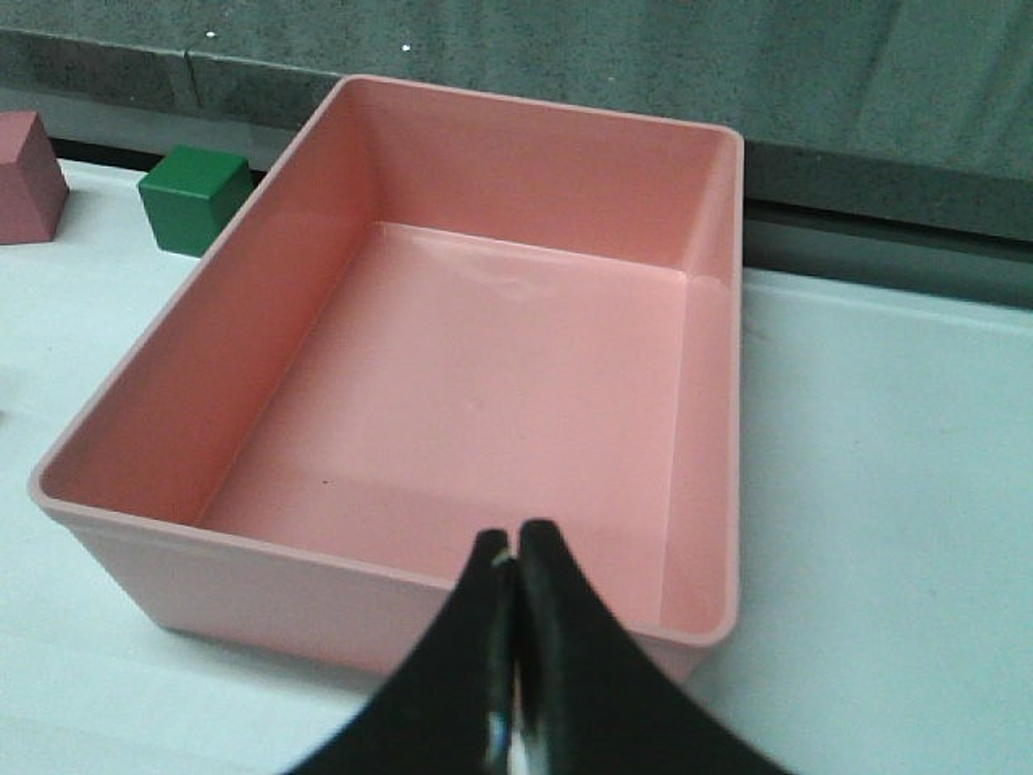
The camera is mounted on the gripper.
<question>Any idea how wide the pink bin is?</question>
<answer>9.3 in.</answer>
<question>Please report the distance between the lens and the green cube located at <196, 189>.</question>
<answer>18.9 in.</answer>
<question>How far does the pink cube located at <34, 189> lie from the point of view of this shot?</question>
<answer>19.5 in.</answer>
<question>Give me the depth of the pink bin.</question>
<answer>18.9 in.</answer>
